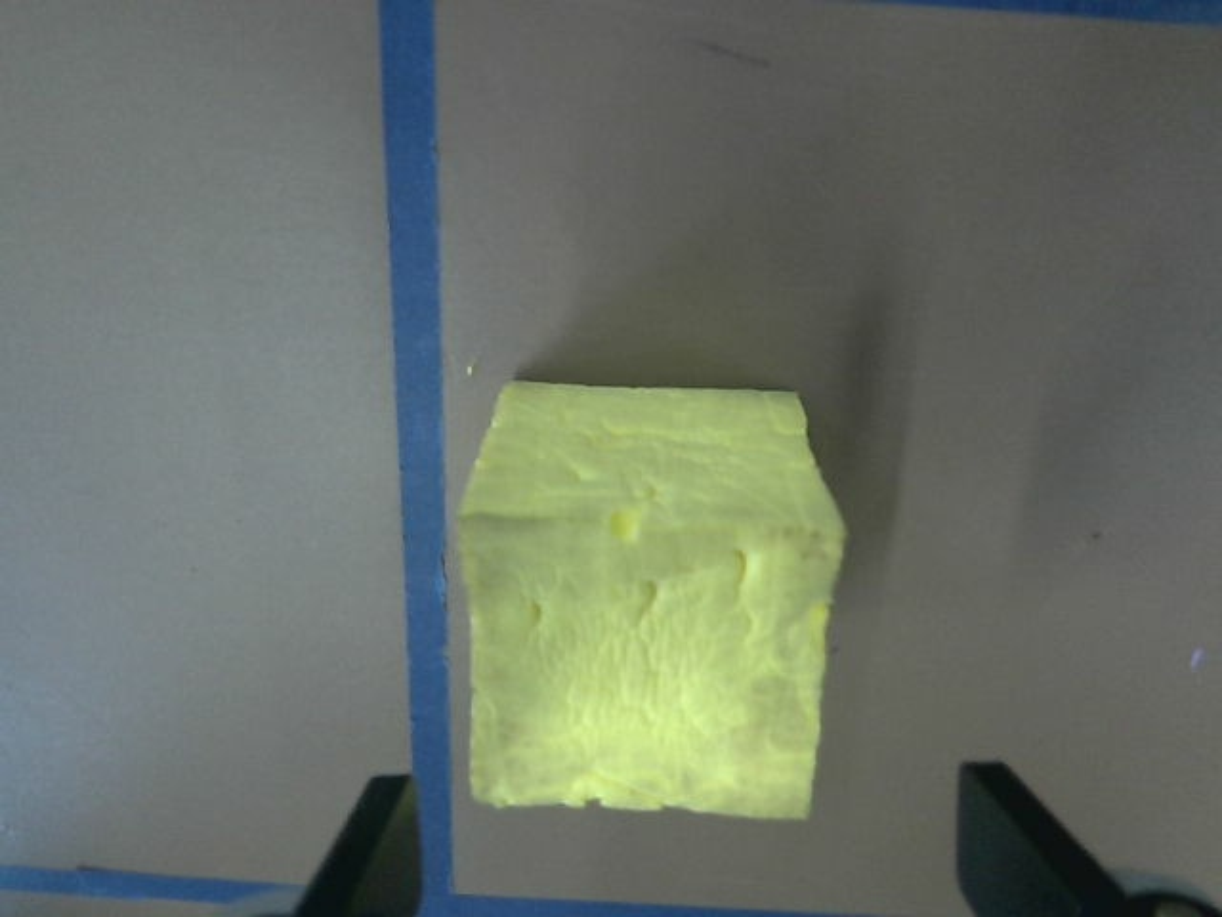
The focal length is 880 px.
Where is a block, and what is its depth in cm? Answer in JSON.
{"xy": [652, 533], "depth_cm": 13.4}
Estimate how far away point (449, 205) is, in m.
0.172
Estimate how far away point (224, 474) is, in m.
0.197
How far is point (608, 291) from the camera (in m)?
0.178
